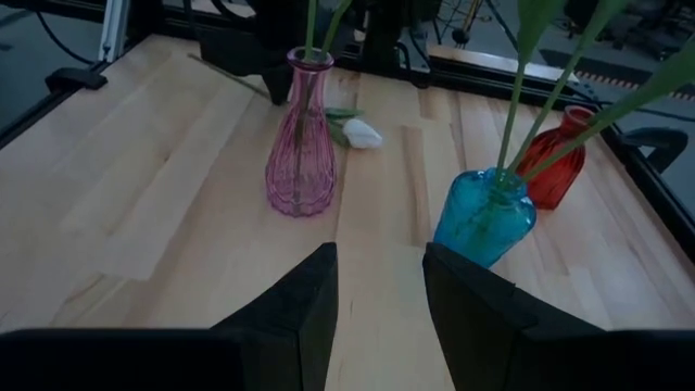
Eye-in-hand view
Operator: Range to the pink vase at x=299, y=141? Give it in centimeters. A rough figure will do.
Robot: Depth: 29 centimeters.
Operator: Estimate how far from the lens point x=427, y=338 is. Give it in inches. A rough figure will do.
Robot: Roughly 11 inches from the viewpoint.
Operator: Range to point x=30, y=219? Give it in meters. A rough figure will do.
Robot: It's roughly 0.29 meters from the lens.
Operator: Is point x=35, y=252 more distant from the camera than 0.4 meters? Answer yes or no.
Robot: no
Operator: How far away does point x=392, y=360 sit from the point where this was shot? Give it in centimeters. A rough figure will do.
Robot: It's roughly 25 centimeters from the lens.
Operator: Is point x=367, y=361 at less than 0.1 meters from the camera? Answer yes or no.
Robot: no
